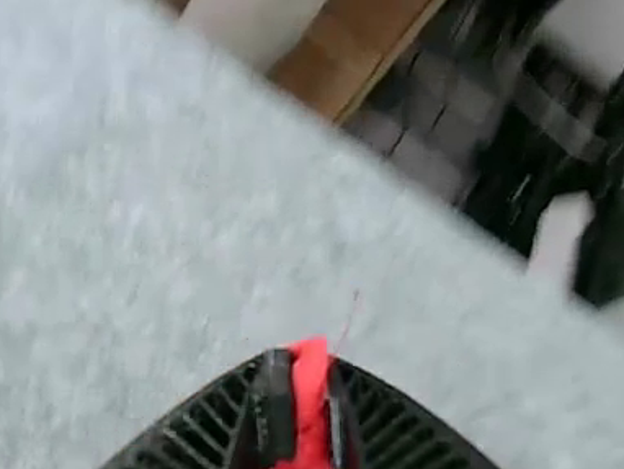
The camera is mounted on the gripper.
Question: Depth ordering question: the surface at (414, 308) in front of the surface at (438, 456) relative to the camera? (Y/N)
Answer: N

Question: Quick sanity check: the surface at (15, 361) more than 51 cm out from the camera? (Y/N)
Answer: N

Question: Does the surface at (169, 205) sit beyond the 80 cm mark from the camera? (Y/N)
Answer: N

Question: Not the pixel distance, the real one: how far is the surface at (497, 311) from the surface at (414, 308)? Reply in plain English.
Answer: About 6.2 cm, straight-line.

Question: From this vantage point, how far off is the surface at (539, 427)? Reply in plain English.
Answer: Roughly 44.8 cm from the viewpoint.

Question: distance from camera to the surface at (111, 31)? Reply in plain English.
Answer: 46.6 cm or so.

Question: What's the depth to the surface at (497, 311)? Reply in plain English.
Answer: I'd estimate 47.8 cm.

